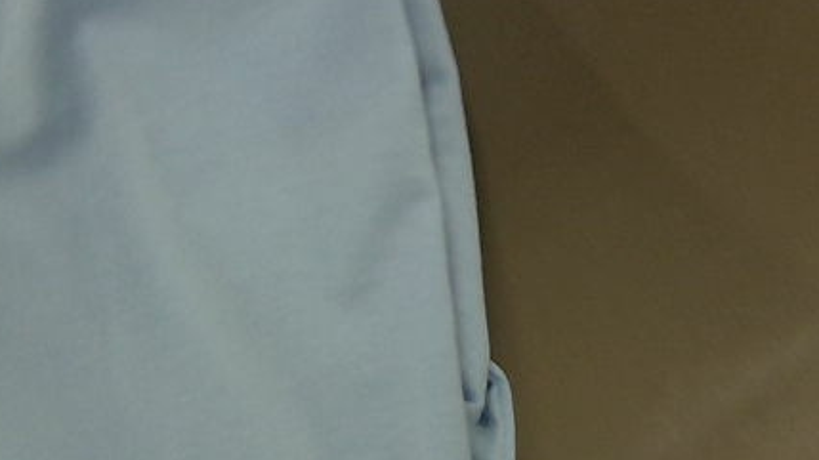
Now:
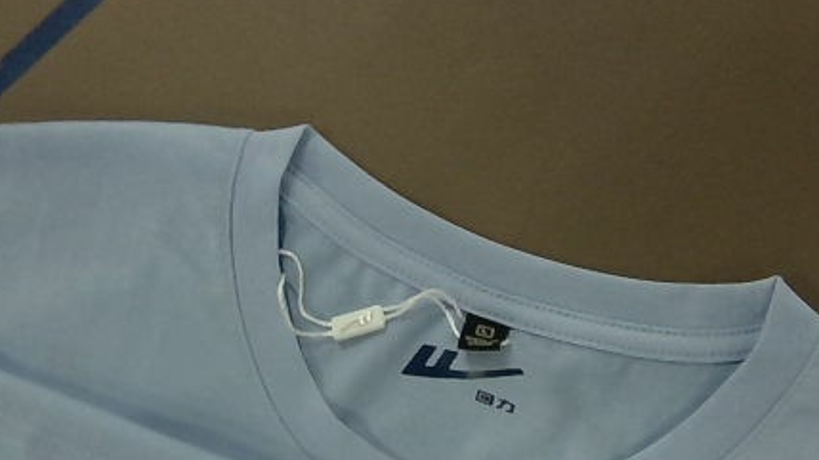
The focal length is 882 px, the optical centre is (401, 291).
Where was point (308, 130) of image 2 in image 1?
out of view
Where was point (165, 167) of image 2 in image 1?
out of view
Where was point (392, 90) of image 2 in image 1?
out of view
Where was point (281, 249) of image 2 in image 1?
out of view
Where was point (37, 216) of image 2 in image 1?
out of view
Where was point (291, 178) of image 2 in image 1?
out of view
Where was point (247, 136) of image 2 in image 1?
out of view
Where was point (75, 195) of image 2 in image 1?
out of view
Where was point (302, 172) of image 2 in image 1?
out of view
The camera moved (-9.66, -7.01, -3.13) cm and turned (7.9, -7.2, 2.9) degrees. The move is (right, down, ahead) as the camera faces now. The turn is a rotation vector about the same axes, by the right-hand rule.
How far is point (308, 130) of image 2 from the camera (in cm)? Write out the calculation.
Match in image 1: out of view, so can't triangulate
Depth by eye ≈ 30.1 cm
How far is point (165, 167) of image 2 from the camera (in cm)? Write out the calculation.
Match in image 1: out of view, so can't triangulate
Depth by eye ≈ 30.8 cm
